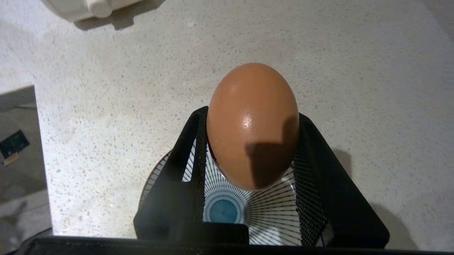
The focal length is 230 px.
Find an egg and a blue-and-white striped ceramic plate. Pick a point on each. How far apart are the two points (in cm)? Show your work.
Egg: pixel (253, 119), depth ≈ 8.7 cm
Blue-and-white striped ceramic plate: pixel (262, 209), depth ≈ 26.1 cm
Difference in the image plane ≈ 10.2 cm
Depth difference = 26.1 - 8.7 = 17.4 cm
Distance = √(difference in the image plane² + depth difference²) = √(10.2² + 17.4²) = 20.2 cm
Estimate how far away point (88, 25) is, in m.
0.34
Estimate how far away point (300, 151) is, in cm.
9.7
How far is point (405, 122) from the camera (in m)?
0.30
